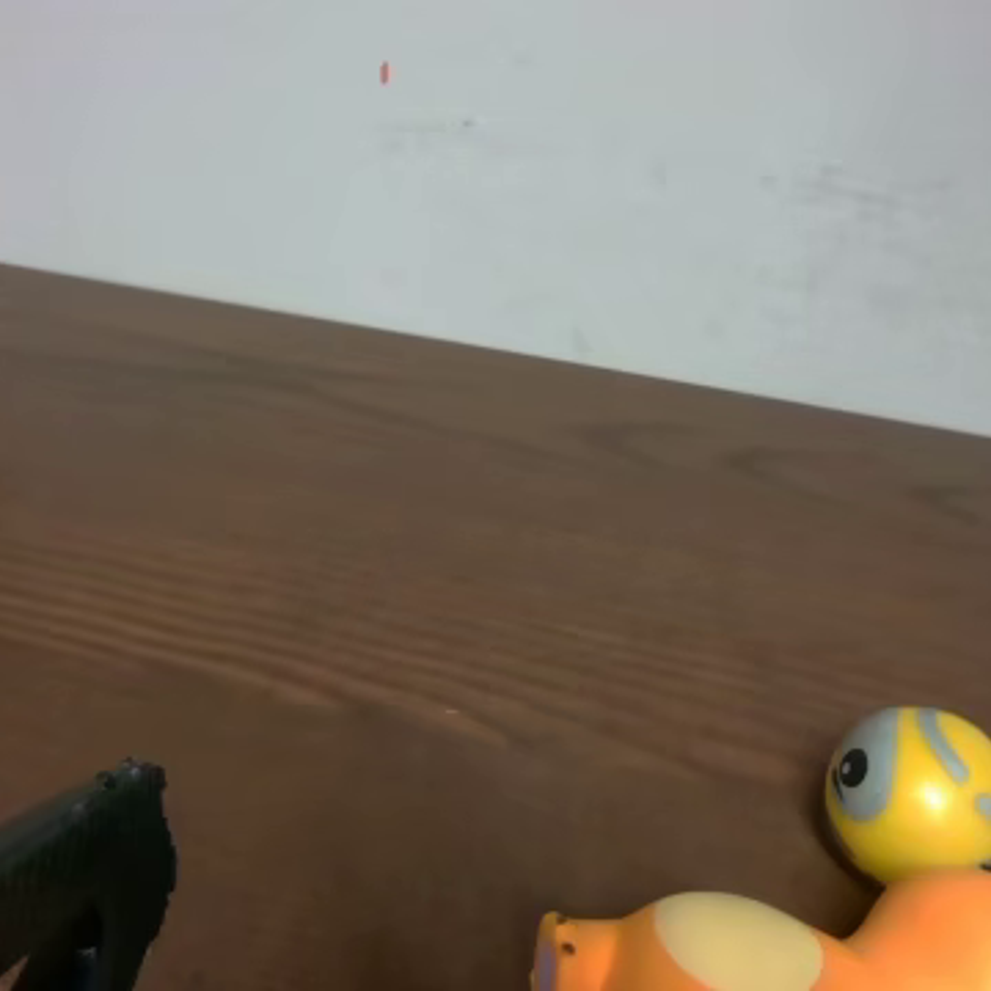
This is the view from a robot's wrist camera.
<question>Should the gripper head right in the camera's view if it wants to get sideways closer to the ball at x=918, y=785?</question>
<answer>Yes</answer>
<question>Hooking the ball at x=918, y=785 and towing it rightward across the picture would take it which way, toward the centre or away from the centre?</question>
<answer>Away from the centre</answer>
